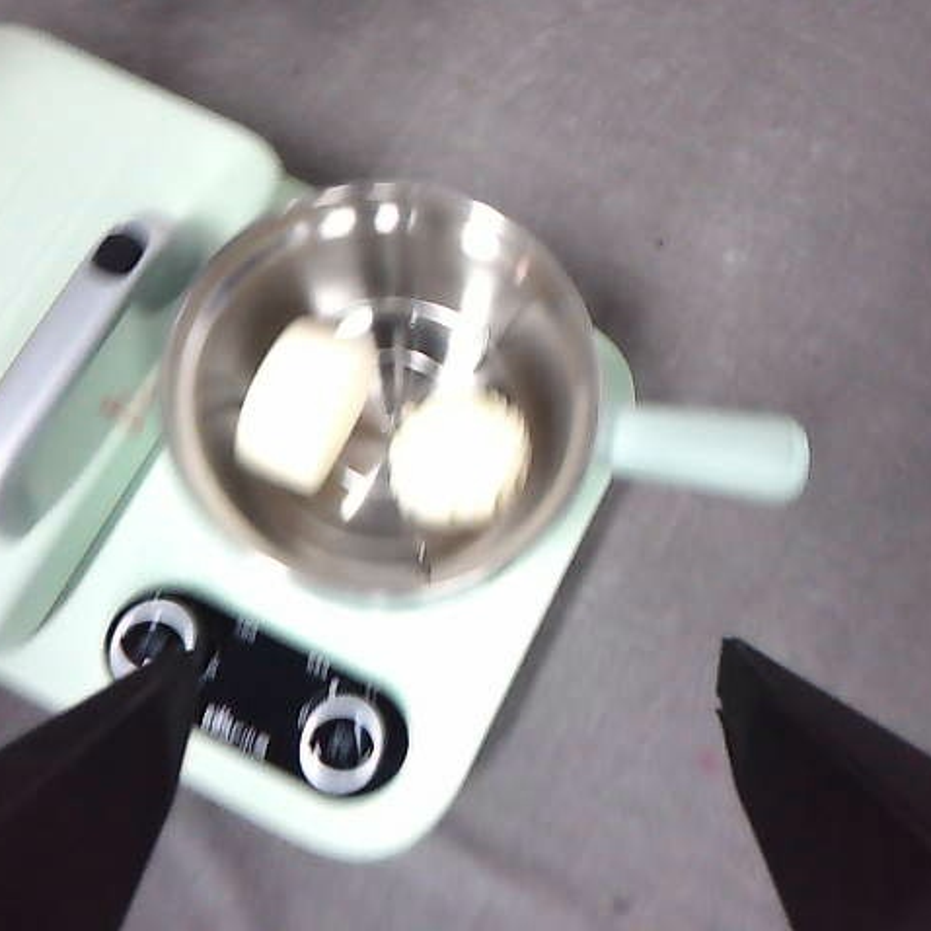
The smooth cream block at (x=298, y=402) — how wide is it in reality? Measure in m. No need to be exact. About 0.04 metres
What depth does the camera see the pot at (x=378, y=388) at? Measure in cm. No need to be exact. About 34 centimetres
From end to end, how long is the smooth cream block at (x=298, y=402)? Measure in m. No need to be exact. About 0.06 metres
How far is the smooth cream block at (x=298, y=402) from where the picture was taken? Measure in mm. About 314 millimetres
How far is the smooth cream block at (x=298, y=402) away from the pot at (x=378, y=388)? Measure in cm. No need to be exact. About 4 centimetres
